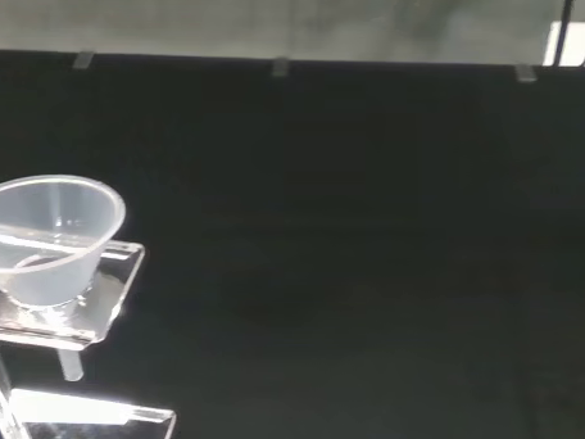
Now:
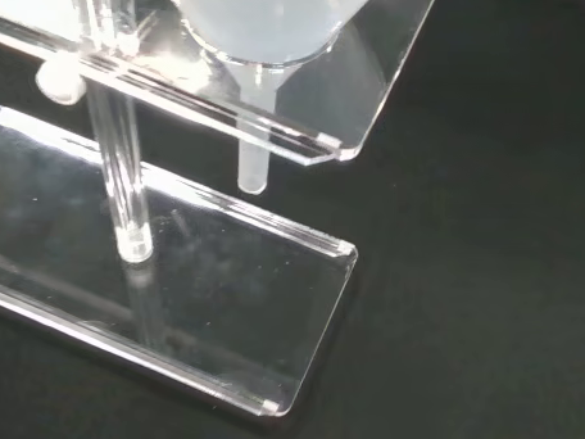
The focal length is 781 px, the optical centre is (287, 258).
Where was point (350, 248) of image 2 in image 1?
[171, 413]
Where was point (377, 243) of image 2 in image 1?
[189, 405]
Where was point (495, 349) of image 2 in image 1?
out of view
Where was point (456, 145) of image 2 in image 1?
[235, 331]
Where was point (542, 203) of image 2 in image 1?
[296, 355]
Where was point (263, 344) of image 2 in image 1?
out of view
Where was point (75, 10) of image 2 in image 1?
out of view
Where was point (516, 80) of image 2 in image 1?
[271, 281]
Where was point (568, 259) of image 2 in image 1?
[317, 387]
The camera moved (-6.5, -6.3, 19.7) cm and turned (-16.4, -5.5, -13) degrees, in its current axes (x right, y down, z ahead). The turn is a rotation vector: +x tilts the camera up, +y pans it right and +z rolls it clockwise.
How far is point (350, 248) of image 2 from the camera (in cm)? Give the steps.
Same point in image 1: (171, 413)
Lens distortion: small
With the camera's turn undone = (171, 413) rotated by (16.4, 5.5, 13) degrees = (241, 168)
Parallax in x = 241 − 350 = -109 px
Pixels from centre = 241 − 287 = -46 px
Depth = (focal length × move right − pixels from centre × move ahead) / parallax = (781 × (-6.5) − (-46) × 19.7) / (-109) = (-5076.5 − (-906.2)) / (-109) = -4170.3 / (-109) = 38.3 cm
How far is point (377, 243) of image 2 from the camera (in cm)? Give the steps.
Same point in image 1: (189, 405)
Lens distortion: small
With the camera's turn undone = (189, 405) rotated by (16.4, 5.5, 13) degrees = (260, 164)
Parallax in x = 260 − 377 = -117 px
Pixels from centre = 260 − 287 = -27 px
Depth = (focal length × move right − pixels from centre × move ahead) / parallax = (781 × (-6.5) − (-27) × 19.7) / (-117) = (-5076.5 − (-531.9)) / (-117) = -4544.6 / (-117) = 38.8 cm
